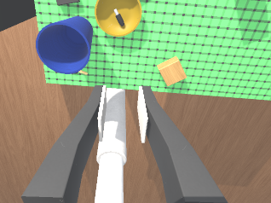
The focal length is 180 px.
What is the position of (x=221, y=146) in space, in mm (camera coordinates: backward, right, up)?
(-1921, 819, -416)

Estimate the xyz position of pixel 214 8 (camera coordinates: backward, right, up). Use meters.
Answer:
(-0.327, 0.144, 0.176)

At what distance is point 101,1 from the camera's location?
29.0cm

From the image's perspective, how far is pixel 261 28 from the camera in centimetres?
35.8

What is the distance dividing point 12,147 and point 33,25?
134.5 cm

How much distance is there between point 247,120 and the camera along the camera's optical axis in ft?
5.67

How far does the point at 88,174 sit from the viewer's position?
6.934 ft

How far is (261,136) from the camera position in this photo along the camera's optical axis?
6.123 feet

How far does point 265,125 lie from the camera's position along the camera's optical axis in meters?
1.78

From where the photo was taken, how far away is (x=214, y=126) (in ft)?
5.75

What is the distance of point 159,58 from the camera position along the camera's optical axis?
1.247 ft
